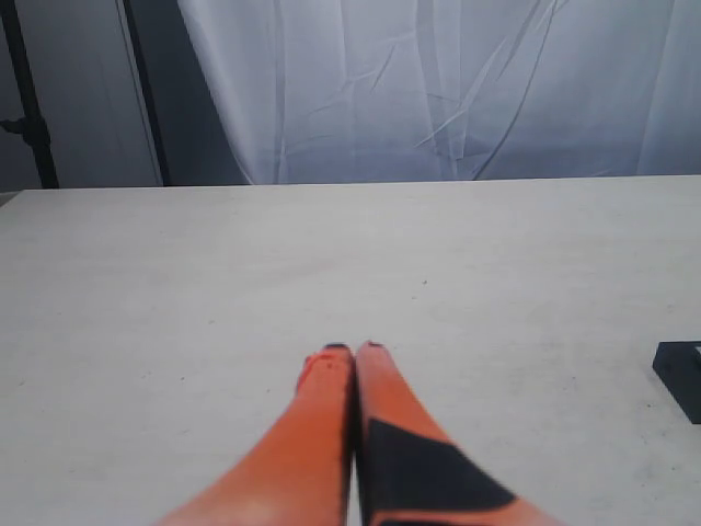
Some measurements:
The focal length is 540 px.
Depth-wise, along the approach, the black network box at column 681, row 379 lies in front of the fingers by 20.7 cm.
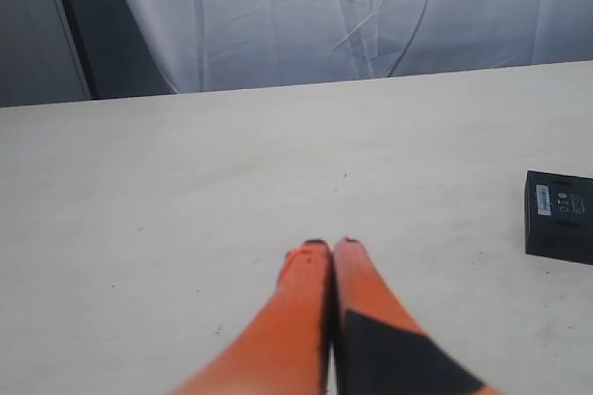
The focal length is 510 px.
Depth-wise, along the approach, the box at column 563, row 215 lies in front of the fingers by 25.0 cm.
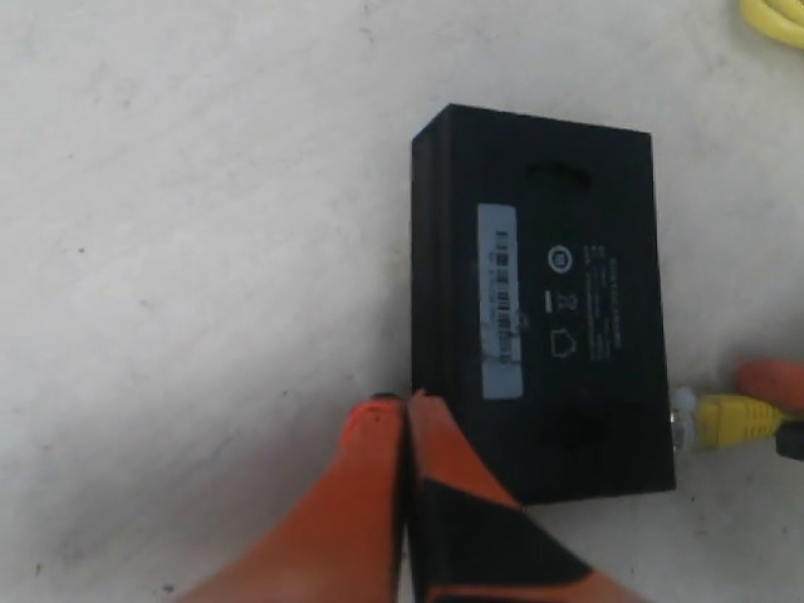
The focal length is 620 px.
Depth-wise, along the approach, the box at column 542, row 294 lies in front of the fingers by 1.8 cm.
